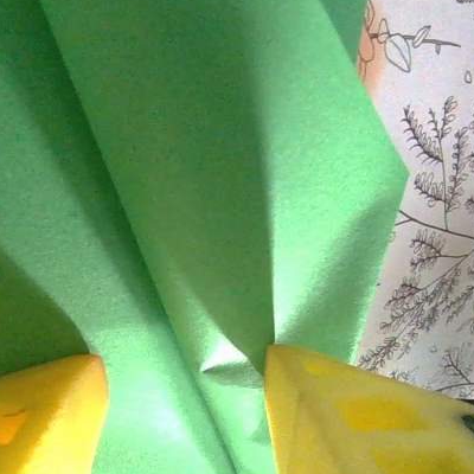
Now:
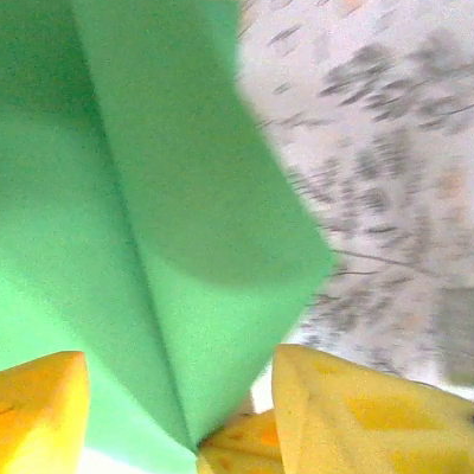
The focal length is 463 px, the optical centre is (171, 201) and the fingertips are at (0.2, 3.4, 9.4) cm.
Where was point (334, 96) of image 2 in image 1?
[472, 4]
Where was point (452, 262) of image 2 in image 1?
out of view
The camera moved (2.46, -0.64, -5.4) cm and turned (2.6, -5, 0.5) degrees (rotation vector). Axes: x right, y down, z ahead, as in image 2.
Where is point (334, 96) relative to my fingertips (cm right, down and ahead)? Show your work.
In image 1: (472, 4)
Lens distortion: small
Corrected for the turn = (472, 4) rotated by (-2.6, 5, -0.5) degrees = (525, 14)
Shift in x = 525 - 334 = 191 px
Pixels from centre = 525 - 171 = 354 px
Depth = (focal length * move right - pixels from centre * move ahead) / shift = (463 * 2.46 - 354 * (-5.4)) / 191 = (1138.98 - (-1911.6)) / 191 = 3050.58 / 191 = 16.0 cm
Right of the camera = (x - centre x) * depth / focal length = (334 - 171) * 16.0 / 463 = 5.6 cm
Down from the camera = (y - centre y) * depth / focal length = (96 - 201) * 16.0 / 463 = -3.6 cm
Offset = (right, down, depth) - fingertips = (5.6, -3.6, 16.0) - (0.2, 3.4, 9.4) = (5.4, -7.0, 6.6) cm
Between the fingers? no
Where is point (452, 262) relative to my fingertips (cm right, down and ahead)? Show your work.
In image 1: out of view, so can't triangulate
Depth ~ 21.8 cm
Right of the camera ~ 13.4 cm
Down from the camera ~ 2.9 cm
Offset = (right, down, depth) - fingertips = (13.4, 2.9, 21.8) - (0.2, 3.4, 9.4) = (13.2, -0.5, 12.4) cm
Between the fingers? no
